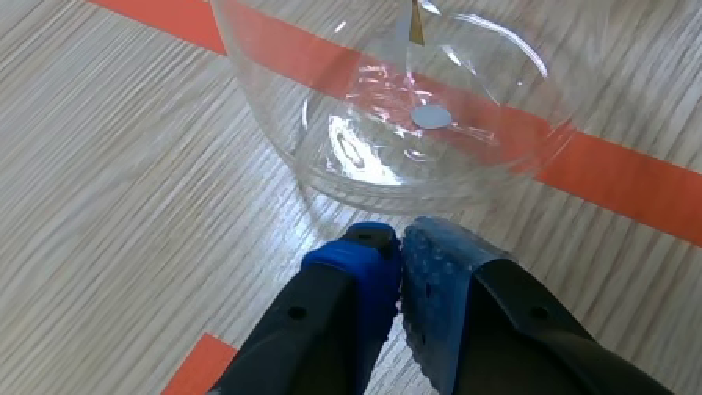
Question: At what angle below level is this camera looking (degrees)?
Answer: 54

